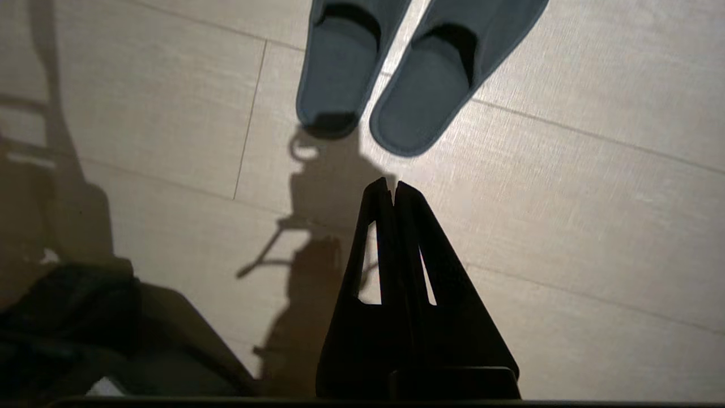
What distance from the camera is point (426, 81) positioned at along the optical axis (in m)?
0.409

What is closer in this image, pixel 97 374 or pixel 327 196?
pixel 97 374

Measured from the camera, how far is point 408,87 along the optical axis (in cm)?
41.1

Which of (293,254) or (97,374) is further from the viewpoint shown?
(293,254)

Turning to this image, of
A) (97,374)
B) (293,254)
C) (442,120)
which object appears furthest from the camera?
(293,254)

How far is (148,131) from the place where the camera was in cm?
44.9

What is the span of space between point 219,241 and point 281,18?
0.932 feet

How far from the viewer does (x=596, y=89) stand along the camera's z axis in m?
0.423

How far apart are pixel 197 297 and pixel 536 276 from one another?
45.4 centimetres

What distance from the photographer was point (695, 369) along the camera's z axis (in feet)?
1.653

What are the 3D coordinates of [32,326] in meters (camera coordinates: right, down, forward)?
(-0.321, 0.120, 0.349)

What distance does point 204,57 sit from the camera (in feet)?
1.405

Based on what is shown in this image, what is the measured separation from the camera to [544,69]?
0.420m

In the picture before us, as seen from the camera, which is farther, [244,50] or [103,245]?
[103,245]

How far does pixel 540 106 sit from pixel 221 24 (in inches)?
15.10

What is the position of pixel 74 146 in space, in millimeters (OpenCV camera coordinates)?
(-363, -71, 455)

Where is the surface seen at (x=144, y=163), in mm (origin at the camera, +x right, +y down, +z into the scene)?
(-277, -50, 458)

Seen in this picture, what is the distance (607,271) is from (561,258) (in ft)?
0.214

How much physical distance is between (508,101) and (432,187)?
13.5 cm

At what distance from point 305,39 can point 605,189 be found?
0.406 meters

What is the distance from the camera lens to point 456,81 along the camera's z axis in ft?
1.346

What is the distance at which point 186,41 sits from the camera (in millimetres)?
424

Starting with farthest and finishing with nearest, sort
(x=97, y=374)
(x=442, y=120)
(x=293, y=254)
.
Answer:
(x=293, y=254), (x=442, y=120), (x=97, y=374)
